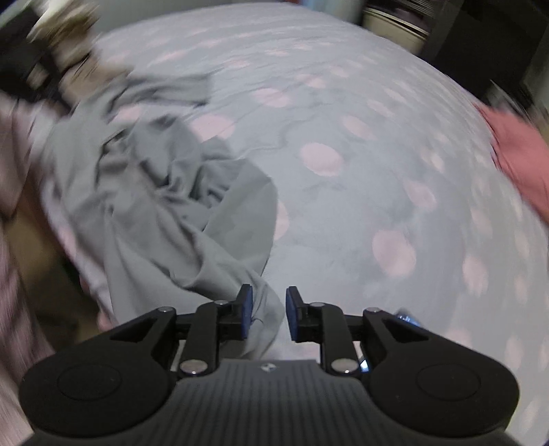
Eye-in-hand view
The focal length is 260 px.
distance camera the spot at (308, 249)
approx. 29.8 centimeters
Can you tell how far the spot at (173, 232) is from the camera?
approx. 17.9 centimeters
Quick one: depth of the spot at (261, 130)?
approx. 38.9 centimeters
